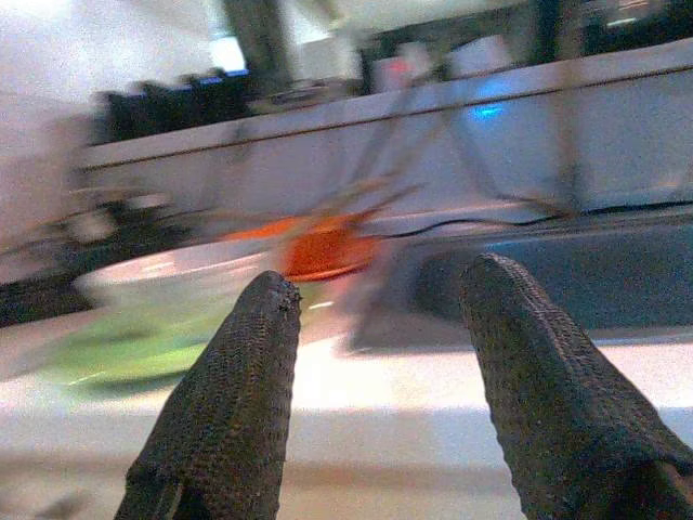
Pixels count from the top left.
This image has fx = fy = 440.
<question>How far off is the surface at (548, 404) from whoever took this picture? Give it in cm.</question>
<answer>6.4 centimeters.</answer>
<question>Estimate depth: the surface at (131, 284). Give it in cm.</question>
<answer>29.9 centimeters.</answer>
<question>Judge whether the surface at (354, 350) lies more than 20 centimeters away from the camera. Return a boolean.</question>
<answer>True</answer>
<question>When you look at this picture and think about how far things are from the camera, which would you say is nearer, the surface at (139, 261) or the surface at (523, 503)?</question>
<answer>The surface at (523, 503).</answer>
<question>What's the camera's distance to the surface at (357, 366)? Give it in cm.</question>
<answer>28.8 centimeters.</answer>
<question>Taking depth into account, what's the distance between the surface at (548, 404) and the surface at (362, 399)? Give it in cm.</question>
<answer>19.0 centimeters.</answer>
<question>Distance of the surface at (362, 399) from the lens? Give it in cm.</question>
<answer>24.5 centimeters.</answer>
